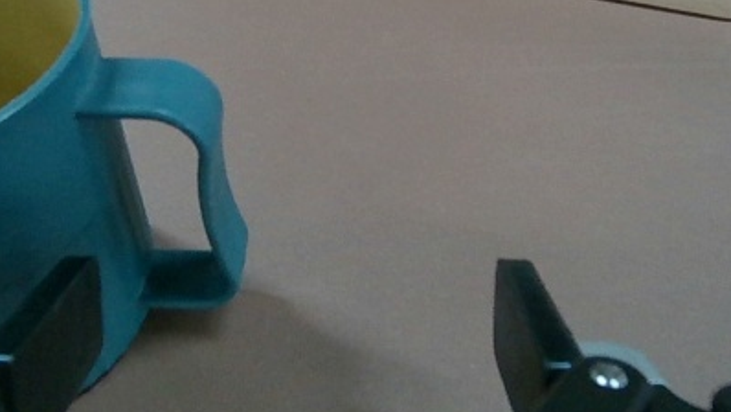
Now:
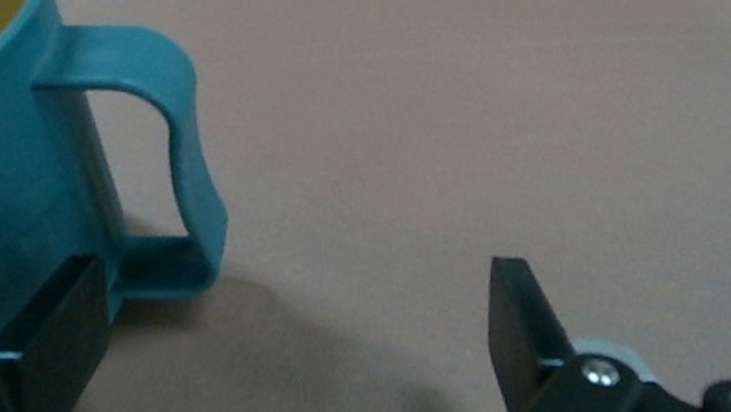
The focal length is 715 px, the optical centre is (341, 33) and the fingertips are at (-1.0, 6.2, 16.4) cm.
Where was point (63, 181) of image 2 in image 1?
[99, 199]
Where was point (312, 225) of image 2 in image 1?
[326, 241]
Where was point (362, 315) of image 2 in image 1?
[373, 327]
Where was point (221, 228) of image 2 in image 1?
[242, 244]
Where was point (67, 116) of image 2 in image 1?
[104, 141]
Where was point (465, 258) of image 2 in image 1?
[471, 275]
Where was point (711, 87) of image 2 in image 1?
[711, 114]
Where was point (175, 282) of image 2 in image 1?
[198, 294]
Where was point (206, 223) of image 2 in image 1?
[229, 240]
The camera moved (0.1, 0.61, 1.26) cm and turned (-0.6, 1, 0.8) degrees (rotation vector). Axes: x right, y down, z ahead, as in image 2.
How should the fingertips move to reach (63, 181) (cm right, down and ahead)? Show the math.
Same point in image 1: (99, 199)
Lens distortion: small
With the camera's turn undone = (99, 199) rotated by (0.6, -1, -0.8) degrees = (88, 196)
Shift in x = 88 - 63 = 25 px
Pixels from centre = 88 - 341 = -253 px
Depth = (focal length × move right - pixels from centre × move ahead) / shift = (715 × 0.1 - (-253) × 1.26) / 25 = (71.5 - (-318.78)) / 25 = 390.28 / 25 = 15.6 cm
Right of the camera = (x - centre x) × depth / focal length = (63 - 341) × 15.6 / 715 = -6.1 cm
Down from the camera = (y - centre y) × depth / focal length = (181 - 33) × 15.6 / 715 = 3.2 cm
From the fingertips = (right, down, depth) - fingertips = (-6.1, 3.2, 15.6) - (-1.0, 6.2, 16.4) = (-5.1, -3.0, -0.8) cm
Between the fingers? no
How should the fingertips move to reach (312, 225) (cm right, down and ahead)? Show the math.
Same point in image 1: (326, 241)
Lens distortion: small
With the camera's turn undone = (326, 241) rotated by (0.6, -1, -0.8) degrees = (316, 233)
Shift in y = 233 - 225 = 8 px, too small to triangulate
Depth ≈ 20.8 cm
Right of the camera = (x - centre x) × depth / focal length = (312 - 341) × 20.8 / 715 = -0.8 cm
Down from the camera = (y - centre y) × depth / focal length = (225 - 33) × 20.8 / 715 = 5.6 cm
From the fingertips = (right, down, depth) - fingertips = (-0.8, 5.6, 20.8) - (-1.0, 6.2, 16.4) = (0.2, -0.6, 4.4) cm
Between the fingers? no
